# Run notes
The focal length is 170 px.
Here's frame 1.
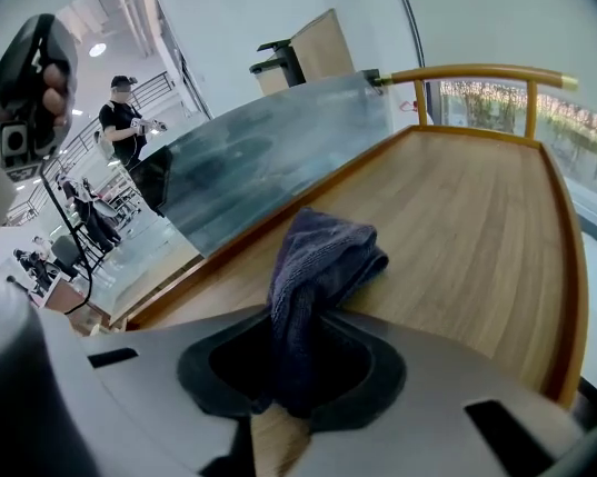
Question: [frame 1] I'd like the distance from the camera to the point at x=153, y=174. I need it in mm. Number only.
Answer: 164

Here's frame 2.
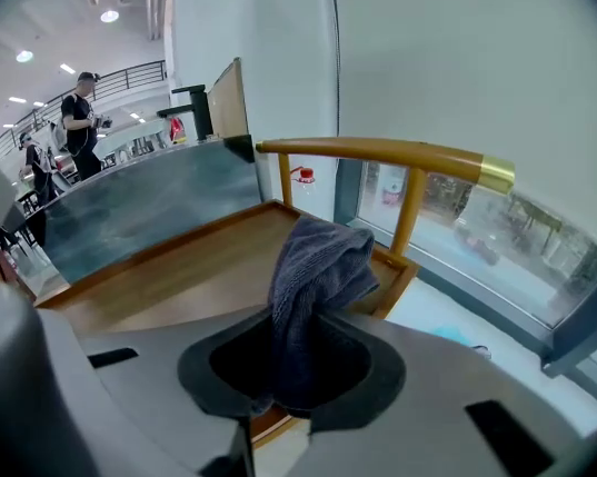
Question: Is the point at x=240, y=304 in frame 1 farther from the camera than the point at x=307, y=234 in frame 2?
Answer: yes

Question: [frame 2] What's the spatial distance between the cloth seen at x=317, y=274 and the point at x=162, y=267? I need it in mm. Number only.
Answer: 250

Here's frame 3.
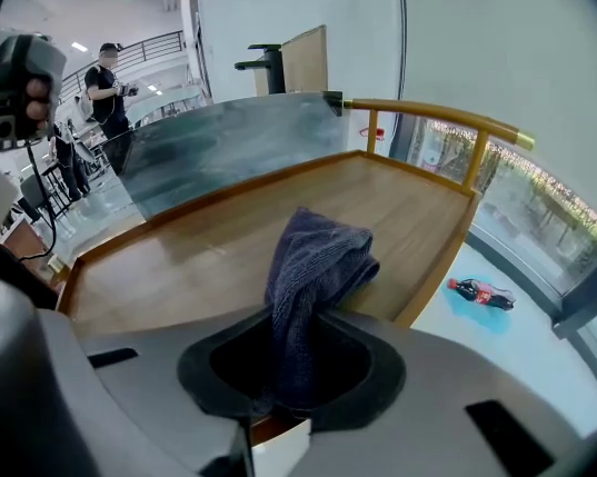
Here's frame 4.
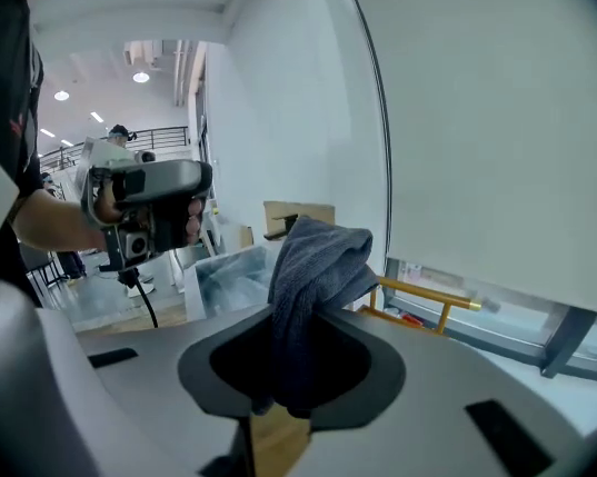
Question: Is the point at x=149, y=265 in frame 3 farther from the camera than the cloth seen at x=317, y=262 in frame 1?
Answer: yes

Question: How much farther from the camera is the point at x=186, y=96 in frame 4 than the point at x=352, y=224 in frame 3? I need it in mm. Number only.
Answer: 3892

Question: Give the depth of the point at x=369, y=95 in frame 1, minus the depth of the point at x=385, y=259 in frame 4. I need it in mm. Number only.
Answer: -474

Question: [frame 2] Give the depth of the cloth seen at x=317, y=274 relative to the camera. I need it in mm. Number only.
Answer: 98

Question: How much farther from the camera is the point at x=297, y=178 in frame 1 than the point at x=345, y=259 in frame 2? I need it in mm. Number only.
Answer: 175

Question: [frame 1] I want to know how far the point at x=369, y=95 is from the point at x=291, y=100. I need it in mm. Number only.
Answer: 201

